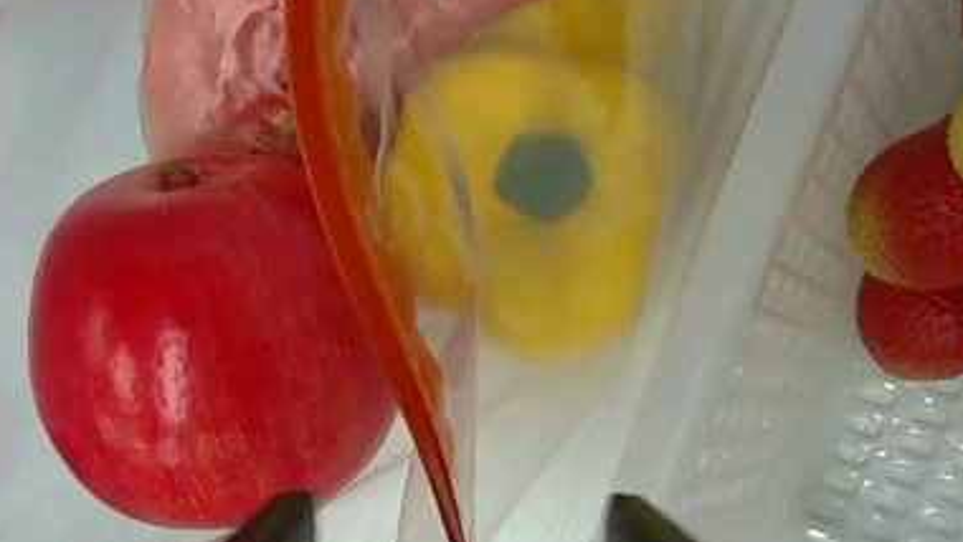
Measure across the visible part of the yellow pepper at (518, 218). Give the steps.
Real size ≈ 6.5 cm
Edge pixels: (489, 337), (558, 62)
Size in pixels = √((558 − 489)² + (337 − 62)²) = 284 px
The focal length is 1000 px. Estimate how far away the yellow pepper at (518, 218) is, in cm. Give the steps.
Depth = focal length × real size ÷ size in pixels = 1000 × 6.5 ÷ 284 = 22.9 cm
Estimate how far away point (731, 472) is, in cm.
25.1
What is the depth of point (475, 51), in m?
0.222
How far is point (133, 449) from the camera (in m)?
0.185
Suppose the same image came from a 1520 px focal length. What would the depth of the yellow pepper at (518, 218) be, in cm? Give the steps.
Depth = focal length × real size ÷ size in pixels = 1520 × 6.5 ÷ 284 = 34.8 cm
